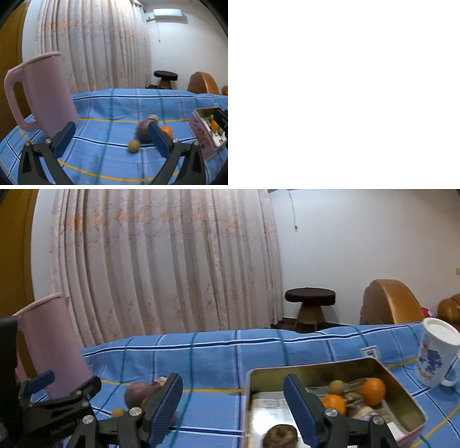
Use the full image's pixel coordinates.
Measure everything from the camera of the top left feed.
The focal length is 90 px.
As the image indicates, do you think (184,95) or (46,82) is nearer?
(46,82)

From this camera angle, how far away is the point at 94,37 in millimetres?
870

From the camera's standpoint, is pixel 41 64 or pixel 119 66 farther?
pixel 119 66

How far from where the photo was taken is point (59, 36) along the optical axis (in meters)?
0.562

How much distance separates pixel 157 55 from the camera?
195.4cm

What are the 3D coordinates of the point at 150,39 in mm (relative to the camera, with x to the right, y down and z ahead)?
(1087, -1608, 1839)

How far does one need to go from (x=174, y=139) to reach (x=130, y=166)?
0.108 meters

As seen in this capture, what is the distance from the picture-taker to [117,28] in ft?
3.117

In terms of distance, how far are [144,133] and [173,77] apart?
191.2cm

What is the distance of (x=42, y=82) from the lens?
139 mm

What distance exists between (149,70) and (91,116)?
231.0cm

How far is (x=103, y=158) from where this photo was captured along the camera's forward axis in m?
0.141

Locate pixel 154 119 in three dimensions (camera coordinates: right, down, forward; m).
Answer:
(0.107, 0.054, 0.191)

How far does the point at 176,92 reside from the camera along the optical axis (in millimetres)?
239

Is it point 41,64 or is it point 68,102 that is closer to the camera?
point 41,64

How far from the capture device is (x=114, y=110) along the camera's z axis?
25.7 centimetres

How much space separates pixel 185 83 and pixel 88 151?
2.618 metres

